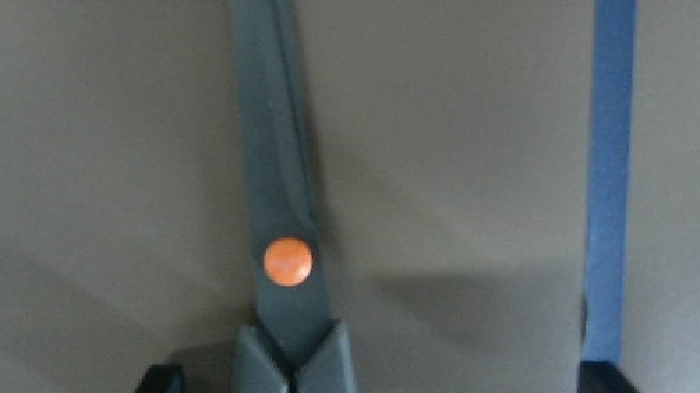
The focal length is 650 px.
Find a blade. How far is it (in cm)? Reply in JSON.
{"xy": [292, 312], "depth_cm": 14.0}
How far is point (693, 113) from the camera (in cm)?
15.0
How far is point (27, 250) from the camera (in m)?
0.13
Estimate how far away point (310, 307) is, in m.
0.14
